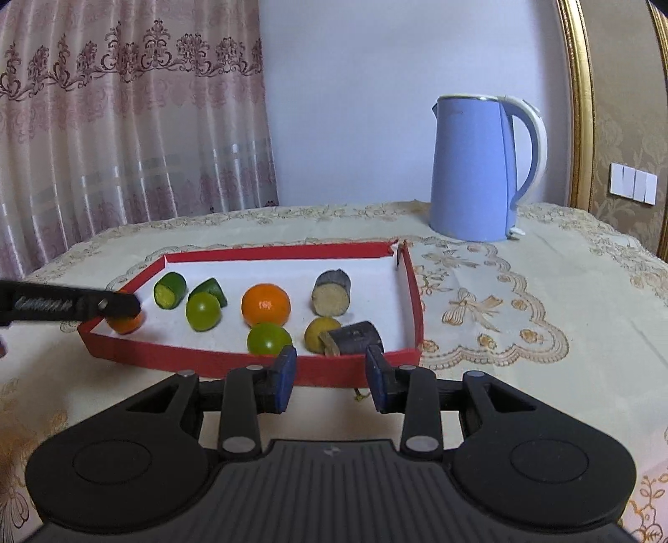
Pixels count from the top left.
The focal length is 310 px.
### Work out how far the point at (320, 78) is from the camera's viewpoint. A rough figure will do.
Roughly 107 centimeters.

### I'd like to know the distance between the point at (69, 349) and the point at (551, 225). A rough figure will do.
Around 79 centimeters, point to point.

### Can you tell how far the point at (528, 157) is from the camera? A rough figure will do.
It's about 79 centimeters away.

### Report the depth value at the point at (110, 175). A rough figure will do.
Looks like 81 centimeters.

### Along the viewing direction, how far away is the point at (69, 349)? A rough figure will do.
Estimated at 25 centimeters.

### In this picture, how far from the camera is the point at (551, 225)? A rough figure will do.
The depth is 50 centimeters.

